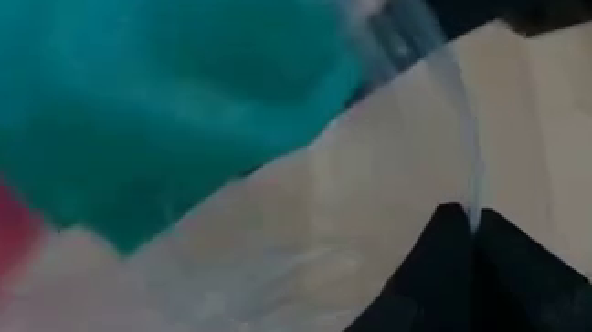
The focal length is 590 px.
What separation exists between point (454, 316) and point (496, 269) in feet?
0.05

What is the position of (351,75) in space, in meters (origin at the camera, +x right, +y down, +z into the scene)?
(0.009, -0.015, 0.097)

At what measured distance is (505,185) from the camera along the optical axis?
29.5cm

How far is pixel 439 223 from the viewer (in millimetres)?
93

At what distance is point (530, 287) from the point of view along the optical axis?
69mm

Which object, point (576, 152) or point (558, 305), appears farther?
point (576, 152)

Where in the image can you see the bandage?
[137,70]

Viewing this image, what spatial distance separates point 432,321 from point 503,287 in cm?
1.6

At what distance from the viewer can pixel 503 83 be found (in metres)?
0.33

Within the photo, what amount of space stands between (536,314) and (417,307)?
13 mm

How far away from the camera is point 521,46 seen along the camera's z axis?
1.117 feet

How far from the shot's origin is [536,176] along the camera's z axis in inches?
11.77

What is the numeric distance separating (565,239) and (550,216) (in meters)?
0.01

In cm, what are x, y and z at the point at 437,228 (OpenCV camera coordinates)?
(2.2, 1.0, 9.1)

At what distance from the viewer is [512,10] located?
99 millimetres

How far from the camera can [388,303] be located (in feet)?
0.22
